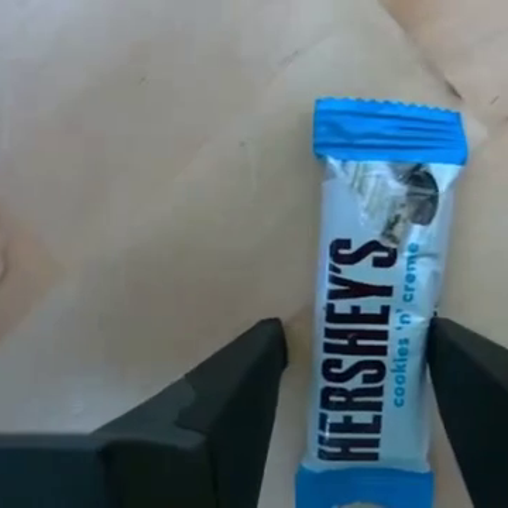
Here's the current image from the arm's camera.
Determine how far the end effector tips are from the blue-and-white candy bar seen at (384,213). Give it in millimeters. Something like 33 mm.
